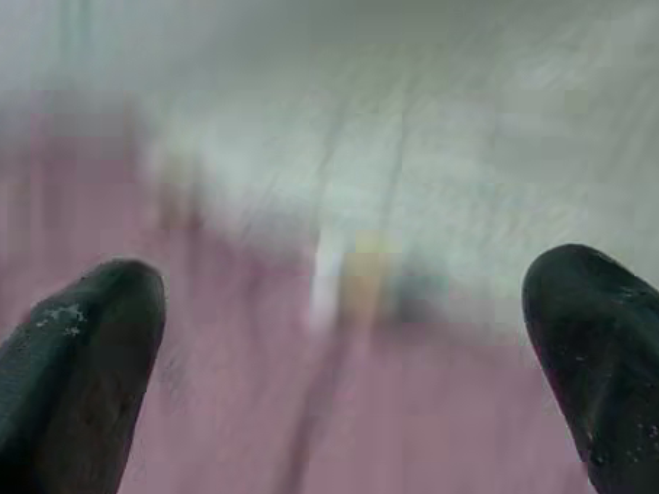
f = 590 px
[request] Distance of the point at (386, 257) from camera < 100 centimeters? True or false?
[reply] True.
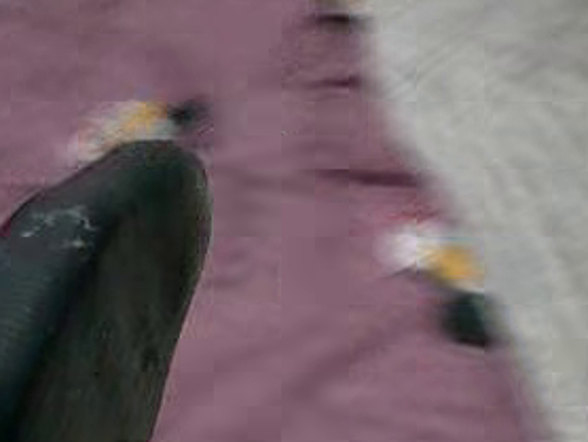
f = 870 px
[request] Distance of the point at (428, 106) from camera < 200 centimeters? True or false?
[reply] True.
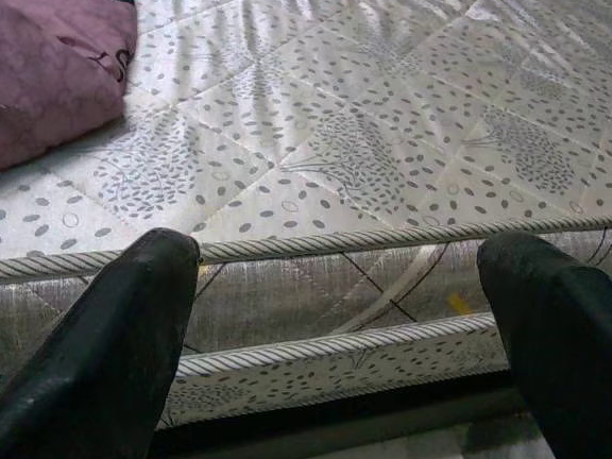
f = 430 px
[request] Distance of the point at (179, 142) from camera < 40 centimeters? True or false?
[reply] True.
